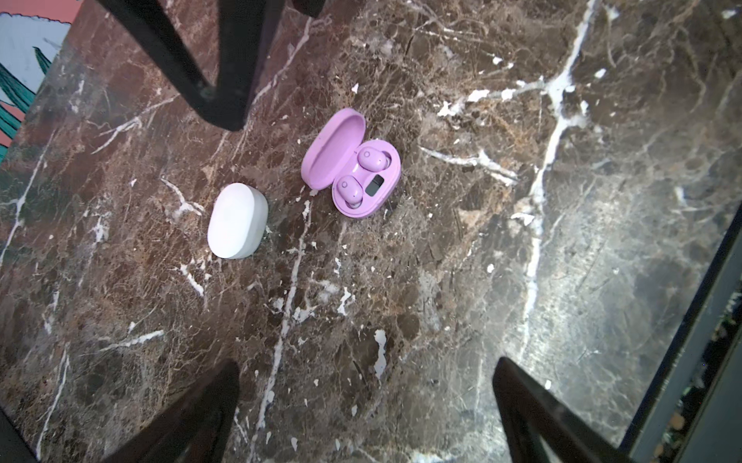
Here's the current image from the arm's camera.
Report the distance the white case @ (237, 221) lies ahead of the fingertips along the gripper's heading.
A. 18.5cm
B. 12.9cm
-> B.
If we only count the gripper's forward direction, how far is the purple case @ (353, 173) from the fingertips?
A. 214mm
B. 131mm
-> B.
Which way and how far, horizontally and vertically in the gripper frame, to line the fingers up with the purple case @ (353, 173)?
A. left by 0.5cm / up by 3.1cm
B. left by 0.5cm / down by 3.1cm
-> A.
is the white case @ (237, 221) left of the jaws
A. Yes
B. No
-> A.
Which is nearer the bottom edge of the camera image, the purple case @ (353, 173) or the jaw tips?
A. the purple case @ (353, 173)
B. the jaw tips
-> B.
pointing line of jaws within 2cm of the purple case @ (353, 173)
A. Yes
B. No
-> B.
